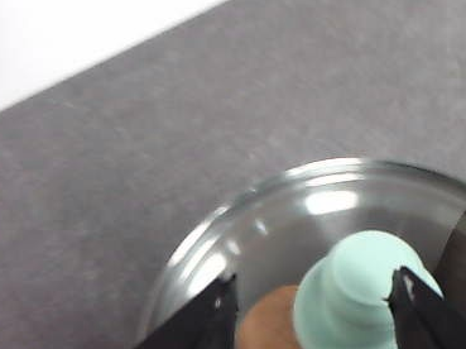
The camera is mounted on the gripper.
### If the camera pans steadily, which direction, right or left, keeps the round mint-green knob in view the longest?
Right

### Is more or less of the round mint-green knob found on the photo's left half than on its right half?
Less

